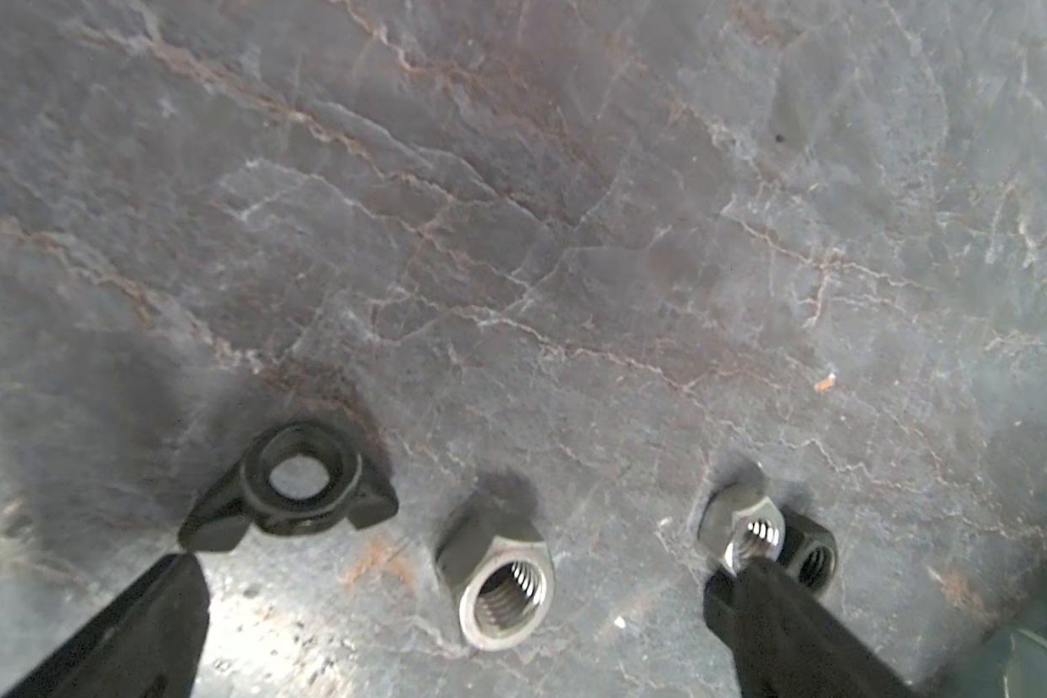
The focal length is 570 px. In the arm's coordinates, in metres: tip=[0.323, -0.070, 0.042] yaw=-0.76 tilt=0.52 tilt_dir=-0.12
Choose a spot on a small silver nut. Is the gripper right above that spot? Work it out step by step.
Small silver nut: pixel (494, 562)
Going straight down, the gripper lands at: (401, 497)
Gap right in the picture ≈ 0.016 m
Gap up in the picture ≈ -0.011 m
Picture right, in the arm's axes = (cos(yaw), sin(yaw)) = (cos(-0.76), sin(-0.76)) = (0.725, -0.689)
Picture up, in the arm's axes = (-sin(yaw), cos(yaw)) = (0.689, 0.725)
Move = gap right × picture right + gap up × picture up = 0.016 × (0.725, -0.689) + (-0.011) × (0.689, 0.725) = (0.004, -0.019) m
New position = tip + move = (0.323, -0.070) + (0.004, -0.019) = (0.327, -0.089) m
Length of the move = √(0.004² + (-0.019)²) = 0.019 m
Lined up (within 0.02 m)? 0.019 < 0.02, so yes
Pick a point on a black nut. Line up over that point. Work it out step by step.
Black nut: pixel (811, 544)
Going straight down, the gripper lands at: (401, 497)
Gap right in the picture ≈ 0.117 m
Gap up in the picture ≈ -0.035 m
Picture right, in the arm's axes = (cos(yaw), sin(yaw)) = (cos(-0.76), sin(-0.76)) = (0.725, -0.689)
Picture up, in the arm's axes = (-sin(yaw), cos(yaw)) = (0.689, 0.725)
Move = gap right × picture right + gap up × picture up = 0.117 × (0.725, -0.689) + (-0.035) × (0.689, 0.725) = (0.061, -0.106) m
New position = tip + move = (0.323, -0.070) + (0.061, -0.106) = (0.384, -0.176) m
Length of the move = √(0.061² + (-0.106)²) = 0.122 m
Lined up already (within 0.02 m)? 0.122 ≥ 0.02, so no
